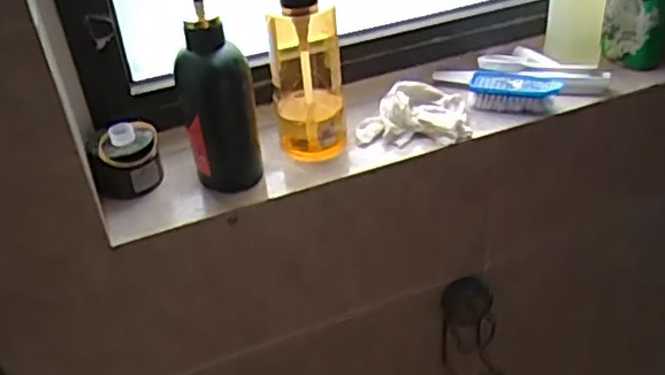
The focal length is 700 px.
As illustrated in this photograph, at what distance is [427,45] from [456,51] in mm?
47

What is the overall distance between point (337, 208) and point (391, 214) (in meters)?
0.056

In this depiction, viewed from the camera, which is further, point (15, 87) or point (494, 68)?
point (494, 68)

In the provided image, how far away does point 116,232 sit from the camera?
0.629 m

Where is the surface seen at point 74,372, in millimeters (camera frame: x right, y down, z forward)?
(-248, 177, 671)

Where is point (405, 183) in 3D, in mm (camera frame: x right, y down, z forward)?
(72, -4, 691)

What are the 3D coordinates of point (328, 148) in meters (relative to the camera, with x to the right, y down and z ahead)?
(-0.004, -0.040, 0.724)

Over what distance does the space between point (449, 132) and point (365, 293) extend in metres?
0.193

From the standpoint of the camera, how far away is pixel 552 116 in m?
0.756

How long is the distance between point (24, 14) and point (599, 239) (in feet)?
2.432

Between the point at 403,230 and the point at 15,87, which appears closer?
the point at 15,87

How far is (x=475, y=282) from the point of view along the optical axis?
831mm

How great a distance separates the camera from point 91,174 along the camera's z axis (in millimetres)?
648

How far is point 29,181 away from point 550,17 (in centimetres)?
62.6

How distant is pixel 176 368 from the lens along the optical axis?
71.6 centimetres

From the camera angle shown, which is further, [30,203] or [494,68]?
[494,68]

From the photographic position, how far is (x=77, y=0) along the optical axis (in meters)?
0.626

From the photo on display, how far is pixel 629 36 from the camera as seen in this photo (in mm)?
821

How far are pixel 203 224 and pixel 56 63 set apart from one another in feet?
0.654

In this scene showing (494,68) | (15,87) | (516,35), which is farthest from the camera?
(516,35)

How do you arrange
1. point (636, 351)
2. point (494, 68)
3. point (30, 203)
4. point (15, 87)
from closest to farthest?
point (15, 87) < point (30, 203) < point (494, 68) < point (636, 351)

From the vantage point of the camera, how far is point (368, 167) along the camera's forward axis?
2.333 feet

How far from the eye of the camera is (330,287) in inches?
28.56
